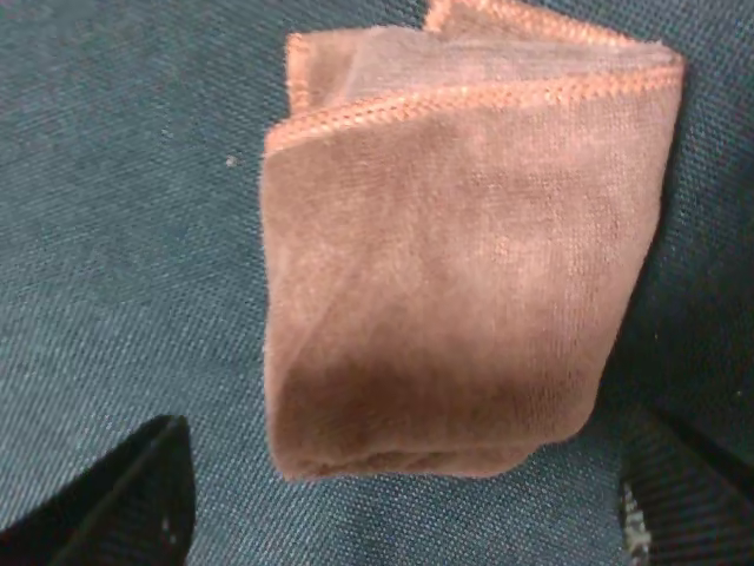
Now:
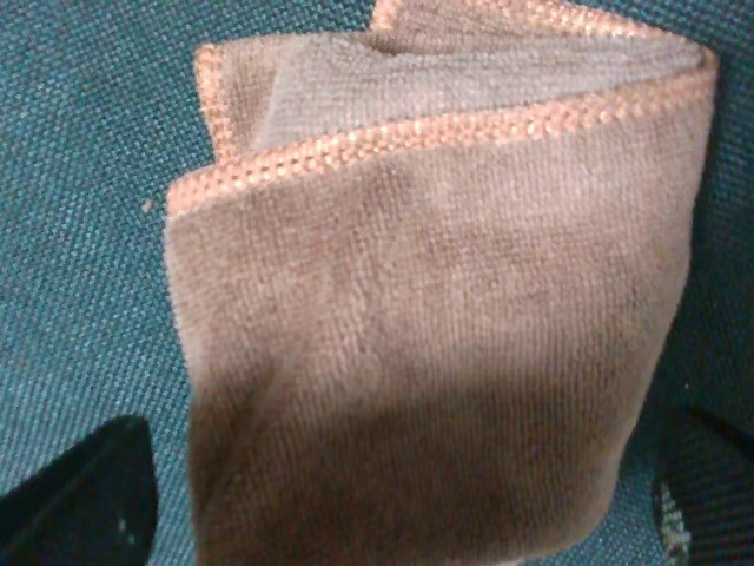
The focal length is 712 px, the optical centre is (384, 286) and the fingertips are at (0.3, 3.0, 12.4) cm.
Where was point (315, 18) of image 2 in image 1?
[380, 20]
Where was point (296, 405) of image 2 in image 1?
[359, 291]
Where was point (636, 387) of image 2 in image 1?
[614, 305]
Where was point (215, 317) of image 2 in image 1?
[300, 225]
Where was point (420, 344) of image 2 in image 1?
[454, 255]
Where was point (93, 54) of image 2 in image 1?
[202, 37]
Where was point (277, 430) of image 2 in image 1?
[343, 310]
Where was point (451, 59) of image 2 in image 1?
[491, 44]
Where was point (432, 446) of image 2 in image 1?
[455, 342]
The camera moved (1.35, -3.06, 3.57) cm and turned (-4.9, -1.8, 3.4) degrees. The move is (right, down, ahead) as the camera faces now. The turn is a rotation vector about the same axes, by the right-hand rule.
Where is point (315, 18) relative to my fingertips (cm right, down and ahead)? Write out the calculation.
Same point in image 1: (380, 20)
Lens distortion: small
Without the rotation = (380, 20) rotated by (4.9, 1.8, -3.4) degrees = (384, -52)
Parallax in y = -52 - 18 = -70 px
Pixels from centre = -52 - 286 = -338 px
Depth = (focal length * move down - pixels from centre * move ahead) / parallax = (712 * (-3.06) - (-338) * 3.57) / (-70) = (-2178.72 - (-1206.66)) / (-70) = -972.06 / (-70) = 13.9 cm
Right of the camera = (x - centre x) * depth / focal length = (315 - 384) * 13.9 / 712 = -1.3 cm
Down from the camera = (y - centre y) * depth / focal length = (18 - 286) * 13.9 / 712 = -5.2 cm
Offset = (right, down, depth) - fingertips = (-1.3, -5.2, 13.9) - (0.3, 3.0, 12.4) = (-1.6, -8.2, 1.5) cm
Between the fingers? no
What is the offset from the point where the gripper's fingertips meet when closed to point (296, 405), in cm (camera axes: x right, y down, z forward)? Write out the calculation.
Same point in image 1: (359, 291)
Lens distortion: small
Without the rotation = (359, 291) rotated by (4.9, 1.8, -3.4) degrees = (380, 231)
Parallax in y = 231 - 405 = -174 px
Pixels from centre = 231 - 286 = -55 px
Depth = (focal length * move down - pixels from centre * move ahead) / parallax = (712 * (-3.06) - (-55) * 3.57) / (-174) = (-2178.72 - (-196.35)) / (-174) = -1982.37 / (-174) = 11.4 cm
Right of the camera = (x - centre x) * depth / focal length = (296 - 384) * 11.4 / 712 = -1.4 cm
Down from the camera = (y - centre y) * depth / focal length = (405 - 286) * 11.4 / 712 = 1.9 cm
Offset = (right, down, depth) - fingertips = (-1.4, 1.9, 11.4) - (0.3, 3.0, 12.4) = (-1.7, -1.1, -1.0) cm
Between the fingers? maybe
